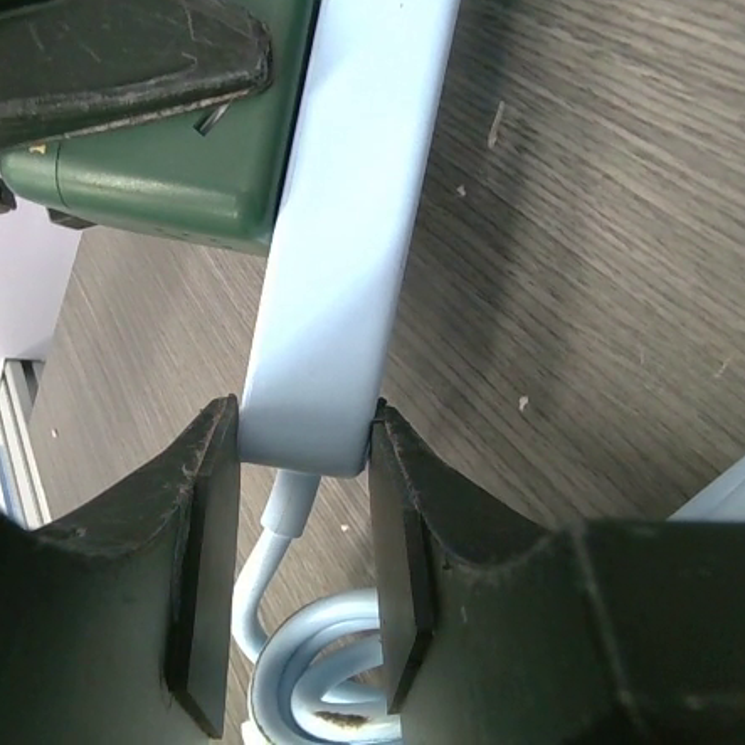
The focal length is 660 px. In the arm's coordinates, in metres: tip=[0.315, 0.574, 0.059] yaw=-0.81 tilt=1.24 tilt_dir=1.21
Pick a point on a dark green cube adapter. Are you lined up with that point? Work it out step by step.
Dark green cube adapter: pixel (194, 177)
Going straight down, the gripper lands at: (424, 423)
Offset right in the picture: about 0.009 m (as if seen from straight overhead; perspective puts the point's pixel left of the landing spot)
Offset up in the picture: about 0.045 m
Picture right, in the arm's axes = (cos(yaw), sin(yaw)) = (cos(-0.81), sin(-0.81)) = (0.689, -0.724)
Picture up, in the arm's axes = (-sin(yaw), cos(yaw)) = (0.724, 0.689)
Move = offset right * picture right + offset up * picture up = 0.009 * (0.689, -0.724) + 0.045 * (0.724, 0.689) = (0.039, 0.024) m
Target = tip + move = (0.315, 0.574) + (0.039, 0.024) = (0.354, 0.598) m
Distance to move = sqrt(0.039^2 + 0.024^2) = 0.046 m
Lined up (within 0.02 m)? 0.046 >= 0.02, so no
